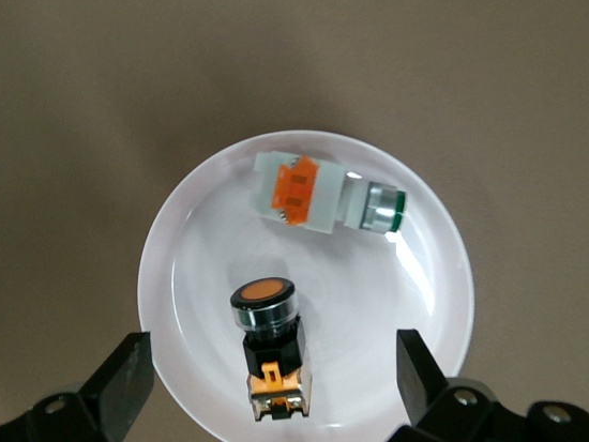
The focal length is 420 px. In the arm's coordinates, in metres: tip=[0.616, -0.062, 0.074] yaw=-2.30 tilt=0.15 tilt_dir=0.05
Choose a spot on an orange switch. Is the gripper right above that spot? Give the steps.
Orange switch: pixel (270, 341)
Going straight down, the gripper lands at: (288, 303)
Gap right in the image ≈ -0.010 m
Gap up in the image ≈ -0.021 m
Image right, in the arm's axes = (cos(yaw), sin(yaw)) = (cos(-2.30), sin(-2.30)) = (-0.666, -0.746)
Image up, in the arm's axes = (-sin(yaw), cos(yaw)) = (0.746, -0.666)
Move = gap right × image right + gap up × image up = -0.010 × (-0.666, -0.746) + (-0.021) × (0.746, -0.666) = (-0.009, 0.021) m
Target = tip + move = (0.616, -0.062) + (-0.009, 0.021) = (0.607, -0.041) m
Distance to move = √((-0.009)² + 0.021²) = 0.023 m
Lined up (within 0.02 m)? 0.023 ≥ 0.02, so no
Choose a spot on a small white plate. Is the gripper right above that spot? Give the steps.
Small white plate: pixel (186, 248)
Going straight down, the gripper lands at: (288, 303)
Gap right in the image ≈ -0.065 m
Gap up in the image ≈ 0.023 m
Image right, in the arm's axes = (cos(yaw), sin(yaw)) = (cos(-2.30), sin(-2.30)) = (-0.666, -0.746)
Image up, in the arm's axes = (-sin(yaw), cos(yaw)) = (0.746, -0.666)
Move = gap right × image right + gap up × image up = -0.065 × (-0.666, -0.746) + 0.023 × (0.746, -0.666) = (0.060, 0.033) m
Target = tip + move = (0.616, -0.062) + (0.060, 0.033) = (0.676, -0.029) m
Distance to move = √(0.060² + 0.033²) = 0.068 m
Lined up (within 0.02 m)? 0.068 ≥ 0.02, so no
